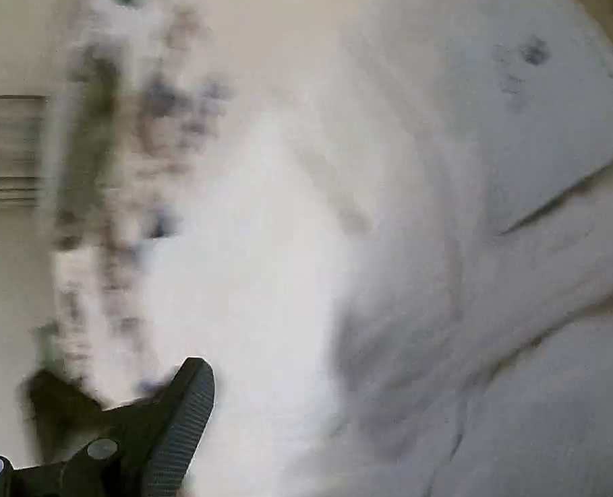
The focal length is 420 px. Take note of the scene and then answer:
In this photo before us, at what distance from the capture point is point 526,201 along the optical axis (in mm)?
127

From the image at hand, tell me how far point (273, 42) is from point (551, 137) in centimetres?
18.7

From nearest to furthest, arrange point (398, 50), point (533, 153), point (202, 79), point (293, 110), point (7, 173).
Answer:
1. point (533, 153)
2. point (398, 50)
3. point (293, 110)
4. point (202, 79)
5. point (7, 173)

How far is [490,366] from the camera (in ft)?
0.449

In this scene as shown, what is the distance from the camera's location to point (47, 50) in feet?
5.058

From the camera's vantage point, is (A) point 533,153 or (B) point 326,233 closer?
(A) point 533,153

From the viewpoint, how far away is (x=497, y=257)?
13.6 cm

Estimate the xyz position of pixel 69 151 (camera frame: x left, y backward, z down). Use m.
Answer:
(0.335, -0.506, -0.137)

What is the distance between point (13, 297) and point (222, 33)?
7.880 feet

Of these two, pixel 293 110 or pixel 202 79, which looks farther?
pixel 202 79

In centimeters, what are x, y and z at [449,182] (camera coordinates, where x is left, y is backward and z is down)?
(-5.5, -15.2, -2.6)

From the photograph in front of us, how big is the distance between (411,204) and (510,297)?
5.7 cm

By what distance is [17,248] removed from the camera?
2146mm

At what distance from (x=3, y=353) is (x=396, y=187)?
94.36 inches

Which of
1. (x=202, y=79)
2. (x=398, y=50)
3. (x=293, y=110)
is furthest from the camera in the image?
(x=202, y=79)

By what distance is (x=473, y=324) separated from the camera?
5.60 inches

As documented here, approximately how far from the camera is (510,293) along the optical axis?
0.131m

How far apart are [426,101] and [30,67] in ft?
7.145

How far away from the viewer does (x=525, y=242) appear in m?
0.127

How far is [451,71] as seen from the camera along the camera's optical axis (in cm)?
14.9

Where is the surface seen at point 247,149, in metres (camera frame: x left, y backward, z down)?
(0.038, -0.261, -0.064)

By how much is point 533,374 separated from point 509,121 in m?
0.090
